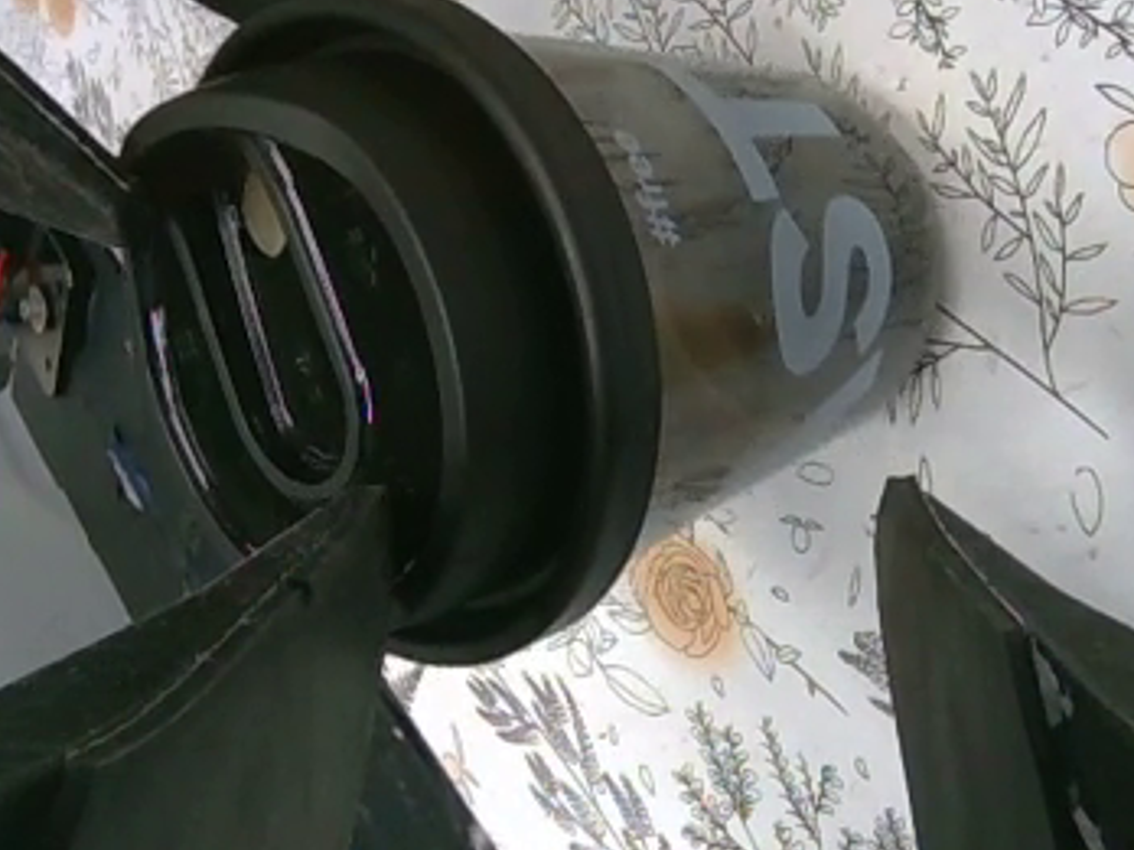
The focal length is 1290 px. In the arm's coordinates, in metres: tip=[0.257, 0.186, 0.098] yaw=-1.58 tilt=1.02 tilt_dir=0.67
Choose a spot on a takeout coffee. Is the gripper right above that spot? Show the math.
Takeout coffee: at (581, 307)
Spot straight below the gripper: (637, 517)
Offset right in the picture ~ 0.002 m
Offset up in the picture ~ 0.026 m
Picture right, in the arm's axes = (cos(yaw), sin(yaw)) = (cos(-1.58), sin(-1.58)) = (-0.009, -1.000)
Picture up, in the arm's axes = (-sin(yaw), cos(yaw)) = (1.000, -0.009)
Move = offset right * picture right + offset up * picture up = 0.002 * (-0.009, -1.000) + 0.026 * (1.000, -0.009) = (0.026, -0.002) m
New position = tip + move = (0.257, 0.186) + (0.026, -0.002) = (0.283, 0.184) m
Length of the move = sqrt(0.026**2 + (-0.002)**2) = 0.026 m
Lined up (within 0.02 m)? 0.026 >= 0.02, so no
